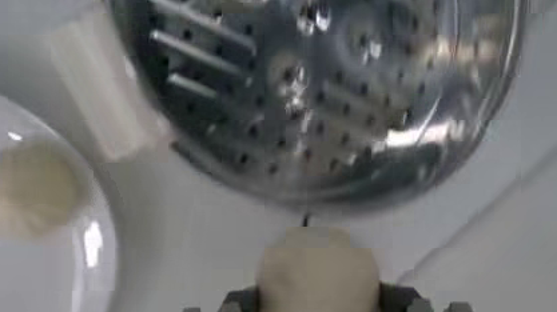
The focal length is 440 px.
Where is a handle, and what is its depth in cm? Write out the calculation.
Pixel: (95, 67)
Edge pixels: (72, 20), (140, 150)
Size in pixels = sqrt((140 - 72)**2 + (150 - 20)**2) = 147 px
Real size ~ 7.9 cm
Distance from the camera = focal length * real size / size in pixels = 440 * 7.9 / 147 = 23.6 cm
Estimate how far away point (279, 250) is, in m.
0.233
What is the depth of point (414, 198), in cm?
31.1
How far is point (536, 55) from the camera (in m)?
0.618
